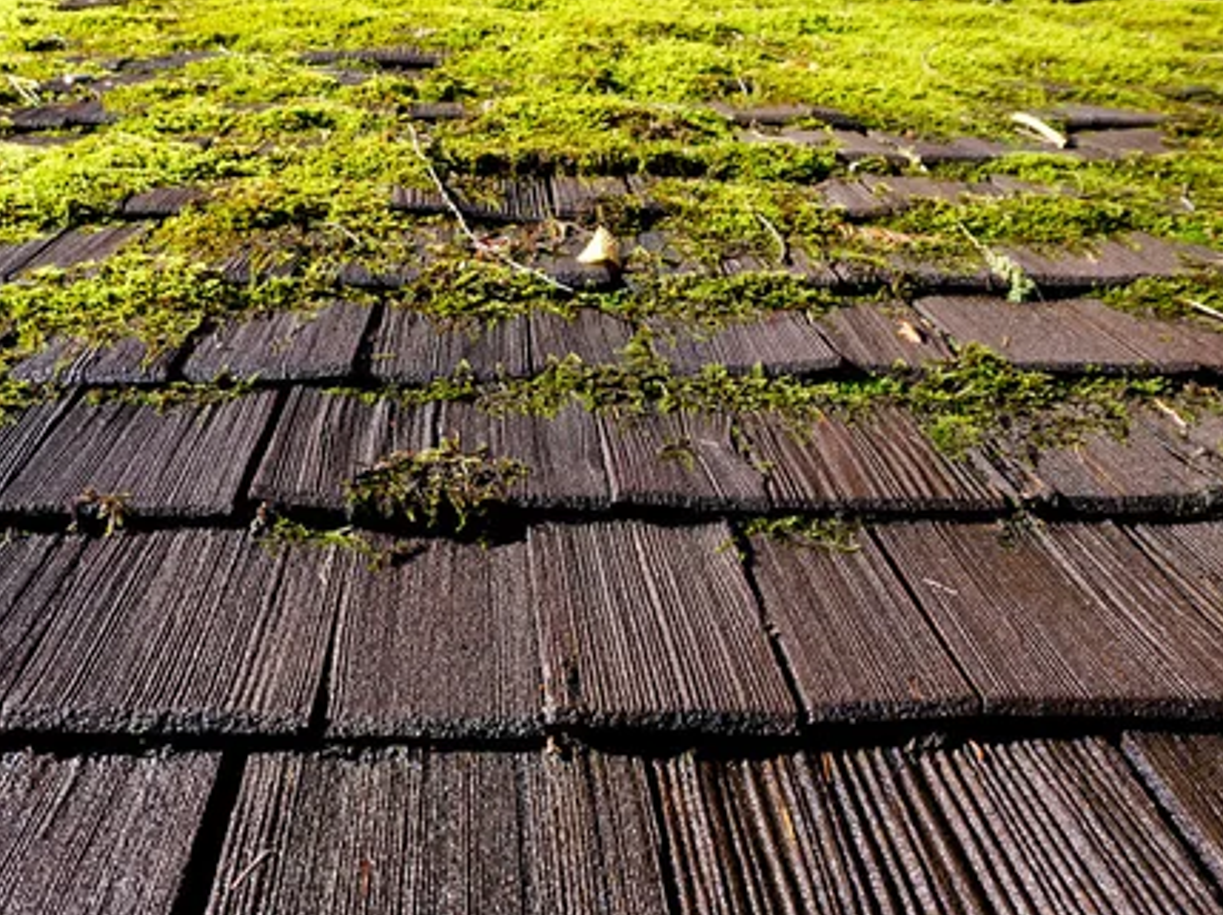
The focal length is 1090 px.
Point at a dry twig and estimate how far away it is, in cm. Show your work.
Position in the image: (466, 223)
Opposite edges: (411, 126), (568, 292)
Apparent size = sqrt((568 - 411)^2 + (292 - 126)^2) = 228 px
Actual size ≈ 21.0 cm
Distance = focal length * actual size / apparent size = 1090 * 21.0 / 228 = 100.4 cm
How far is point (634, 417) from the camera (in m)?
0.79
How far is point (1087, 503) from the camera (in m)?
0.72
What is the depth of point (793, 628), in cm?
63.2
